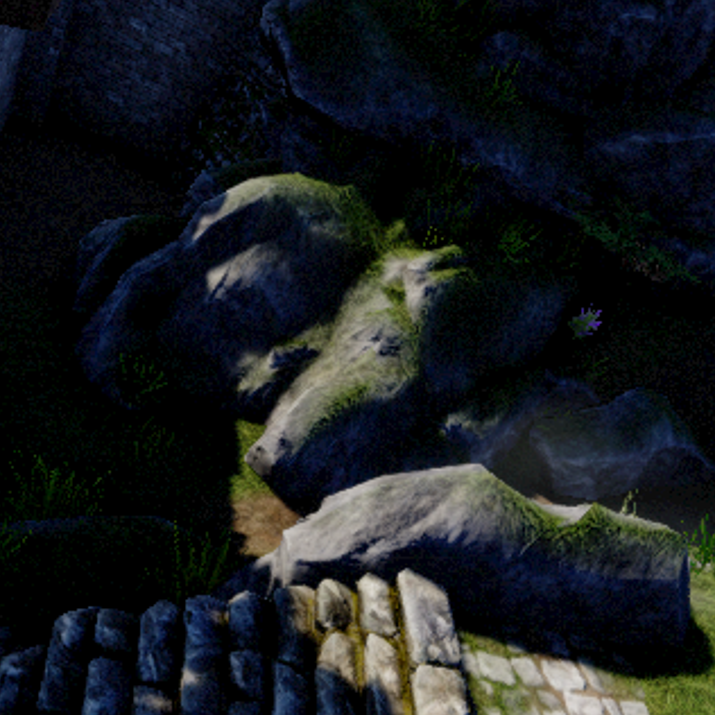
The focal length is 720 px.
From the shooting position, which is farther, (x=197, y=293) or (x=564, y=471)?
(x=564, y=471)

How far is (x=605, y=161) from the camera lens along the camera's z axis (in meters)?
12.6

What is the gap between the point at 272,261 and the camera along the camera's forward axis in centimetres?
1003

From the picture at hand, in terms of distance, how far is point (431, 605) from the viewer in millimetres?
5484

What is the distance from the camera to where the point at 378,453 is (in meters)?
9.73

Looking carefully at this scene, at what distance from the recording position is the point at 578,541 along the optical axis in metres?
5.93

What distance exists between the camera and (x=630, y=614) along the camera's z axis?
626cm

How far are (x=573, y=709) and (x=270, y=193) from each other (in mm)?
7291

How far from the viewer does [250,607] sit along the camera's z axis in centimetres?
553

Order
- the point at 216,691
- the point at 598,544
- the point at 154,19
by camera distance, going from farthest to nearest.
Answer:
the point at 154,19
the point at 598,544
the point at 216,691

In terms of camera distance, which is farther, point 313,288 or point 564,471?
point 564,471

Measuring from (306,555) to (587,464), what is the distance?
6.58 m

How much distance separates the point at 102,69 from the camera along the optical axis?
15.5 metres

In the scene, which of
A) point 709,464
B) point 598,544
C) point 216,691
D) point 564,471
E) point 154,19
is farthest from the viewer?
point 154,19

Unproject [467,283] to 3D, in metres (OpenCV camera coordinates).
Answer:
(1.63, -1.00, 10.57)

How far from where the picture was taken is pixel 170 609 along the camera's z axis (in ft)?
18.4

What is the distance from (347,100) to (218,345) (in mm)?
4217

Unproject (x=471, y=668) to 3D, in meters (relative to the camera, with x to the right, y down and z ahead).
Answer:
(0.91, 2.45, 5.37)

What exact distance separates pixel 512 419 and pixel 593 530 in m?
5.06

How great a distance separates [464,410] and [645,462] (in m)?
3.43

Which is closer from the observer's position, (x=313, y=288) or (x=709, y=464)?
(x=313, y=288)

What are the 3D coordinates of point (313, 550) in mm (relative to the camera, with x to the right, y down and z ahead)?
(-339, 1591, 5747)

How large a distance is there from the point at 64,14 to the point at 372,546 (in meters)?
12.5
